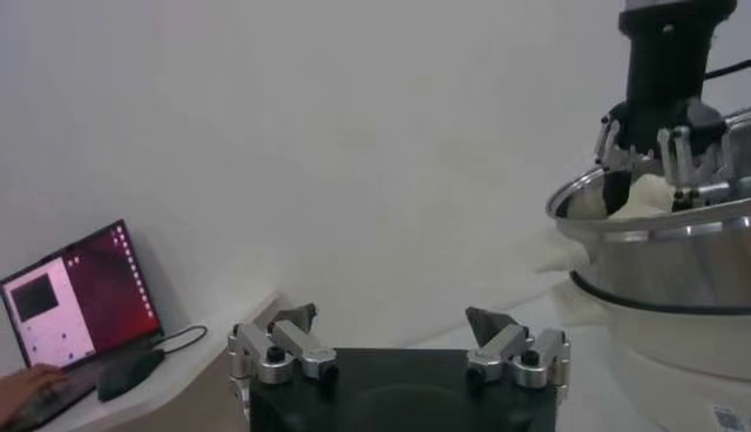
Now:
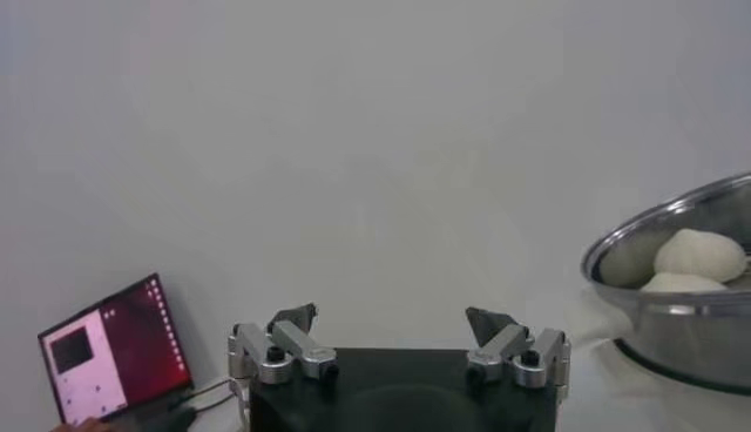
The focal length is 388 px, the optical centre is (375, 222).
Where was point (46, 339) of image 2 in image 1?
[6, 287]
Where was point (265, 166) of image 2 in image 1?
[235, 109]
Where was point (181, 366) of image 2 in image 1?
[150, 313]
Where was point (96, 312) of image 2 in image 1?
[59, 260]
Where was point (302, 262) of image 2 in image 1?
[273, 210]
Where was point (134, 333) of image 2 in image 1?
[100, 281]
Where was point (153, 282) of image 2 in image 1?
[118, 228]
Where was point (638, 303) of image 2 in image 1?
[598, 235]
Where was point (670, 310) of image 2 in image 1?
[625, 238]
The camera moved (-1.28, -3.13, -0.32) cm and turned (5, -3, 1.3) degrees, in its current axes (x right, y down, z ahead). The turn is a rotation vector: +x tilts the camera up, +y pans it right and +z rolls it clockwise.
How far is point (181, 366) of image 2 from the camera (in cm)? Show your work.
In image 1: (150, 313)
Lens distortion: small
With the camera's turn undone = (150, 313) rotated by (-5, 3, -1.3) degrees = (174, 351)
Parallax in y = 351 − 366 = -15 px
Pixels from centre = 351 − 222 = 129 px
Depth = (focal length × move down − pixels from centre × move ahead) ÷ parallax = (388 × (-3.13) − 129 × (-0.32)) ÷ (-15) = (-1214.44 − (-41.28)) ÷ (-15) = -1173.16 ÷ (-15) = 78.2 cm
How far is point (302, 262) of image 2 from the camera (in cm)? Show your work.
In image 1: (273, 210)
Lens distortion: small
With the camera's turn undone = (273, 210) rotated by (-5, 3, -1.3) degrees = (294, 246)
Parallax in y = 246 − 262 = -16 px
Pixels from centre = 246 − 222 = 24 px
Depth = (focal length × move down − pixels from centre × move ahead) ÷ parallax = (388 × (-3.13) − 24 × (-0.32)) ÷ (-16) = (-1214.44 − (-7.68)) ÷ (-16) = -1206.76 ÷ (-16) = 75.4 cm
